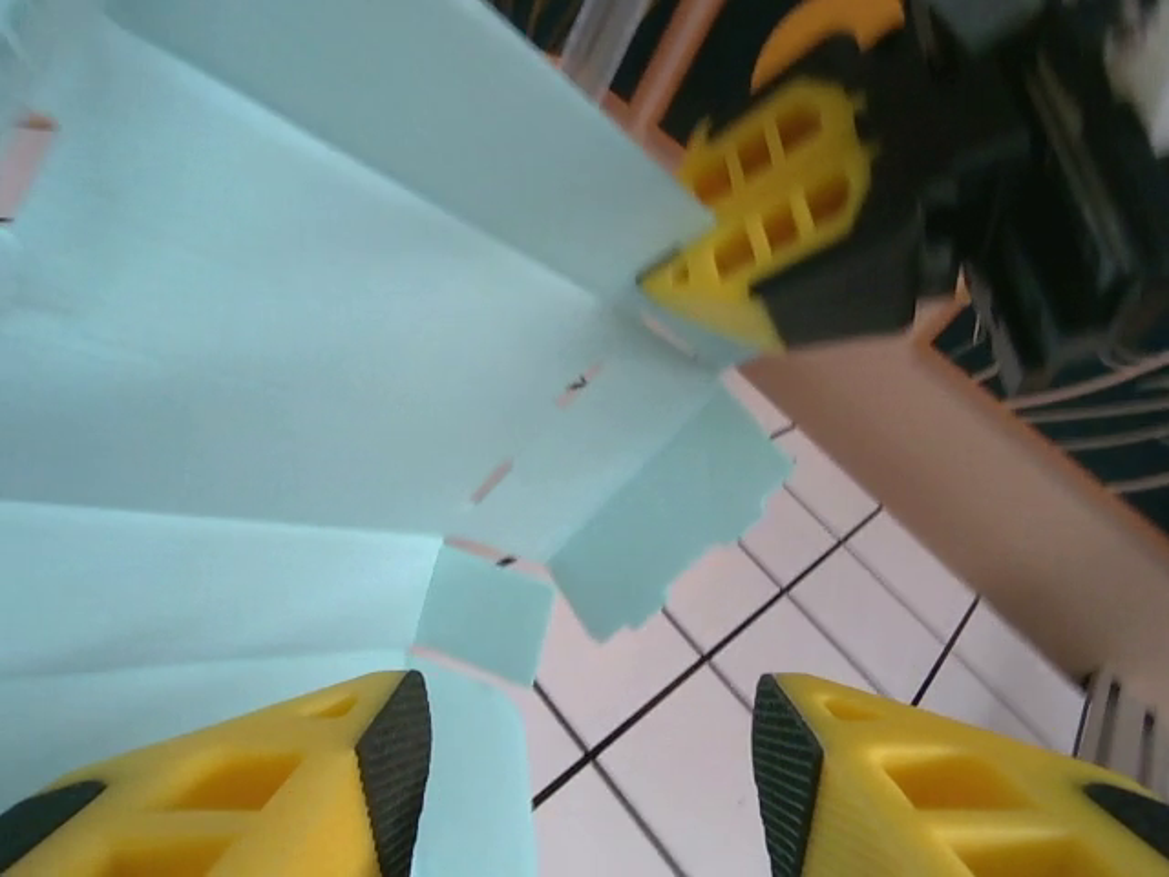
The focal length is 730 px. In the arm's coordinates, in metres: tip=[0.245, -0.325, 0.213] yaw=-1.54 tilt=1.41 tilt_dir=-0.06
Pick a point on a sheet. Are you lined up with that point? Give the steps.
Sheet: at (313, 313)
Where the gripper would land, going straight down: below the picture
Error right in the picture ≈ -0.057 m
Error up in the picture ≈ 0.083 m
Picture right, in the arm's axes = (cos(yaw), sin(yaw)) = (cos(-1.54), sin(-1.54)) = (0.031, -1.000)
Picture up, in the arm's axes = (-sin(yaw), cos(yaw)) = (1.000, 0.031)
Move = error right × picture right + error up × picture up = -0.057 × (0.031, -1.000) + 0.083 × (1.000, 0.031) = (0.081, 0.060) m
New position = tip + move = (0.245, -0.325) + (0.081, 0.060) = (0.326, -0.265) m
Length of the move = √(0.081² + 0.060²) = 0.101 m
Lined up (within 0.02 m)? 0.101 ≥ 0.02, so no
